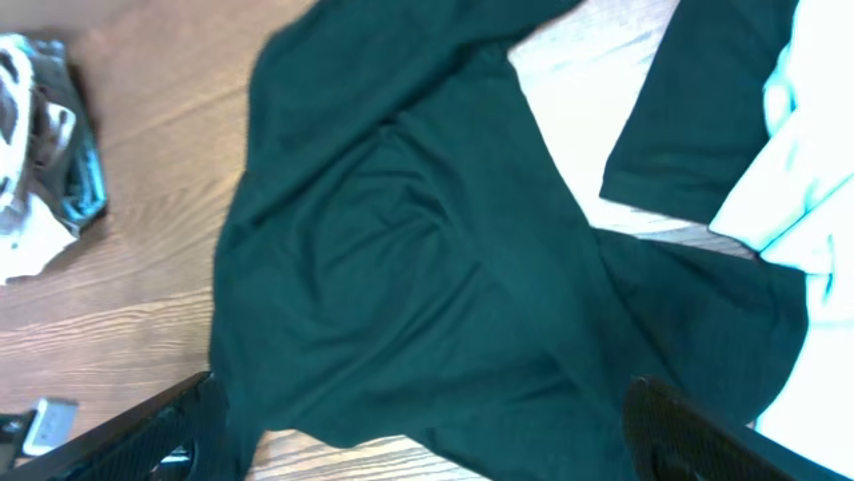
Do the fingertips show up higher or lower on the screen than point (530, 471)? The fingertips are higher in the frame.
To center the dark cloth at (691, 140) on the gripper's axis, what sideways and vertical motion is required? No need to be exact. Slide 193 millimeters to the right and 6 millimeters up.
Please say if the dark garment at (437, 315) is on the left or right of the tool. It's right for the dark garment at (437, 315).
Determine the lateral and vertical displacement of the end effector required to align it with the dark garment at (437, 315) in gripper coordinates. The in-plane displacement from the gripper axis to the dark garment at (437, 315) amounts to 11 millimeters to the right and 153 millimeters down.
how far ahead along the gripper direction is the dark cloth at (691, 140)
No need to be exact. Around 242 millimeters forward.
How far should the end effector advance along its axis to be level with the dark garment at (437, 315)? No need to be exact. 254 millimeters along the approach axis.
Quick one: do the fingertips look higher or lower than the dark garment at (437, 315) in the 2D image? In the 2D image, the fingertips appear lower than the dark garment at (437, 315).
